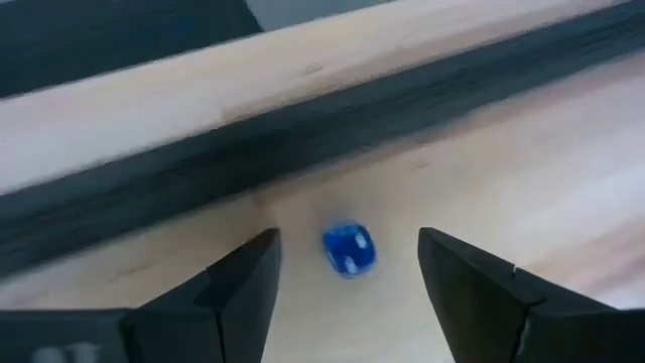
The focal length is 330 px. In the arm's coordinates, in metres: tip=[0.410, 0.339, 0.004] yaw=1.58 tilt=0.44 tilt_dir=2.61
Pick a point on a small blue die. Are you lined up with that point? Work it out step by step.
Small blue die: pixel (350, 248)
Spot straight below the gripper: (354, 241)
Gap right in the picture: about -0.002 m
Gap up in the picture: about -0.002 m
Picture right, in the arm's axes = (cos(yaw), sin(yaw)) = (cos(1.58), sin(1.58)) = (-0.009, 1.000)
Picture up, in the arm's axes = (-sin(yaw), cos(yaw)) = (-1.000, -0.009)
Move = gap right * picture right + gap up * picture up = -0.002 * (-0.009, 1.000) + (-0.002) * (-1.000, -0.009) = (0.002, -0.002) m
Goal = tip + move = (0.410, 0.339) + (0.002, -0.002) = (0.412, 0.337) m
Length of the move = sqrt(0.002^2 + (-0.002)^2) = 0.003 m
Lined up (within 0.02 m)? 0.003 < 0.02, so yes
